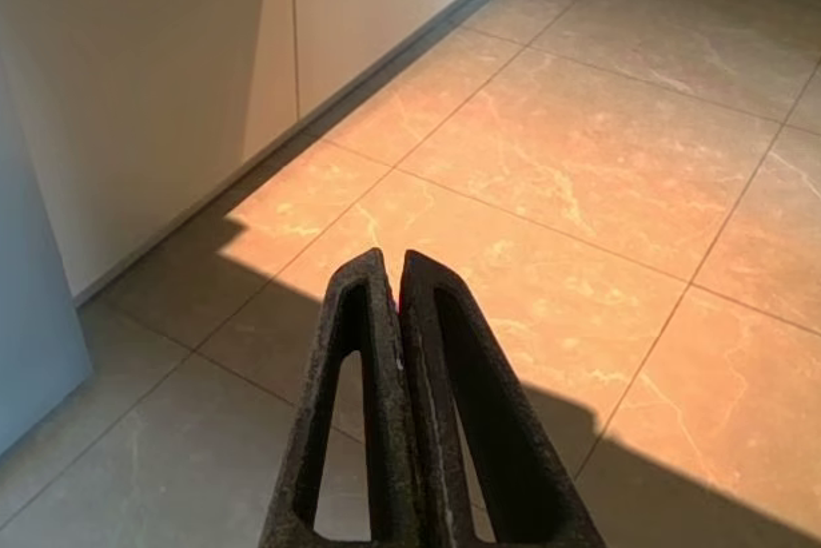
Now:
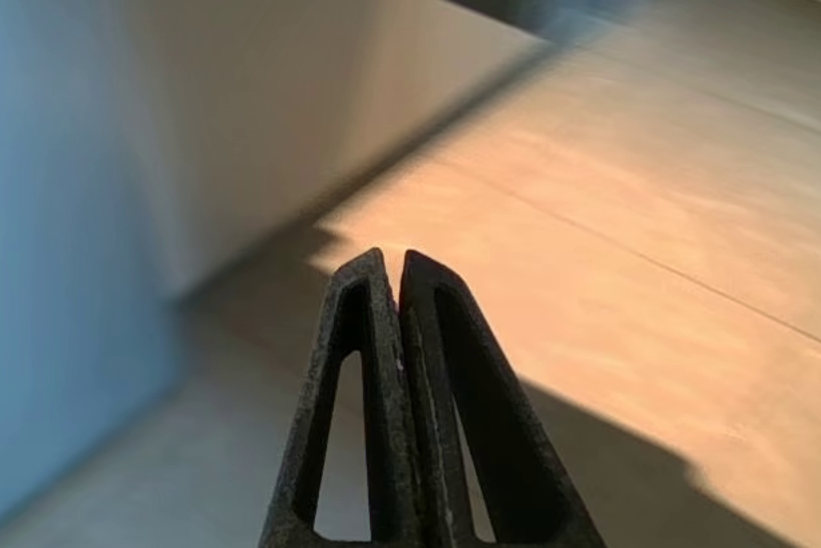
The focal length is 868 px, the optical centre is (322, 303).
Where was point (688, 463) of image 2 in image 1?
[588, 411]
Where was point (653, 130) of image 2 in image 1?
[537, 102]
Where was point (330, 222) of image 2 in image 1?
[232, 211]
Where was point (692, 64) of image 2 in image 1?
[569, 38]
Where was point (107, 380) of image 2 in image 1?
[17, 381]
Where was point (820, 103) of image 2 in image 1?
[689, 68]
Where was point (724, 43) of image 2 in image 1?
[597, 16]
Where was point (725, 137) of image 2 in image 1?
[604, 104]
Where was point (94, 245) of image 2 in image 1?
out of view
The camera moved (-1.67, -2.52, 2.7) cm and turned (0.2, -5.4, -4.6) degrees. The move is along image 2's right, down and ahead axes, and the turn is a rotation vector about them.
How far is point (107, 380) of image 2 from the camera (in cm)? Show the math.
In image 1: (17, 381)
Lens distortion: small
Corrected for the turn = (17, 381) rotated by (-0.2, 5.4, 4.6) degrees = (101, 361)
Disparity in y = 361 - 380 = -19 px
Pixels from centre = 361 - 303 = 58 px
Depth = (focal length * move down - pixels from centre * move ahead) / disparity = (868 * (-2.52) - 58 * 2.7) / (-19) = (-2187.36 - 156.6) / (-19) = -2343.96 / (-19) = 123.4 cm
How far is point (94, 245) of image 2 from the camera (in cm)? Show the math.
In image 1: out of view, so can't triangulate
Estimated depth ≈ 109.1 cm
